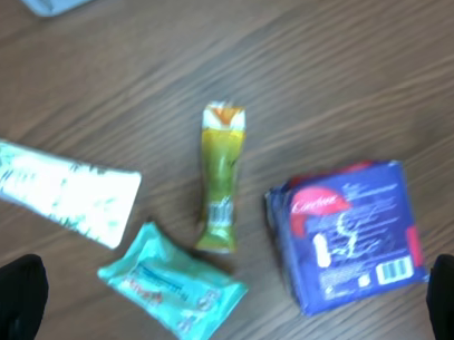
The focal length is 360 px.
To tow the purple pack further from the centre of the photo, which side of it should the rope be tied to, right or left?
right

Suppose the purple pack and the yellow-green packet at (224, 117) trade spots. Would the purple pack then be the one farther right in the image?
no

